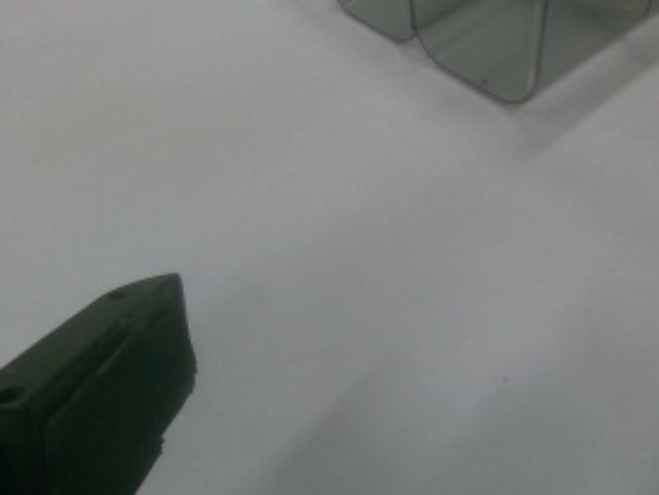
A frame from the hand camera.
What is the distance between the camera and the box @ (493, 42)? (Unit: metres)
About 0.17 metres from the camera.
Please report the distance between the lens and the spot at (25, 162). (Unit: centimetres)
Looks like 22 centimetres.
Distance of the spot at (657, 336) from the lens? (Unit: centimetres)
12 centimetres from the camera.
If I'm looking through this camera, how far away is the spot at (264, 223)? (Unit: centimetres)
Around 17 centimetres.
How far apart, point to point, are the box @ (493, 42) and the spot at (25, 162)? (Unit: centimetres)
I'd say 18 centimetres.
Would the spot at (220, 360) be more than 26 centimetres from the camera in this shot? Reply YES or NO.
NO
